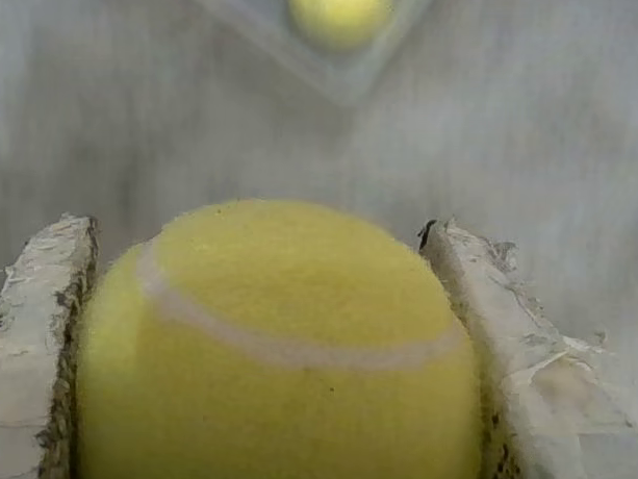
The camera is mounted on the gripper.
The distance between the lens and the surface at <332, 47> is 47 cm.
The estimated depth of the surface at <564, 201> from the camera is 52 cm.
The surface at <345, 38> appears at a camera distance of 44 cm.
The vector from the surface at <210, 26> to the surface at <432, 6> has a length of 15 cm.
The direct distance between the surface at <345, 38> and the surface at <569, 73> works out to 16 cm.
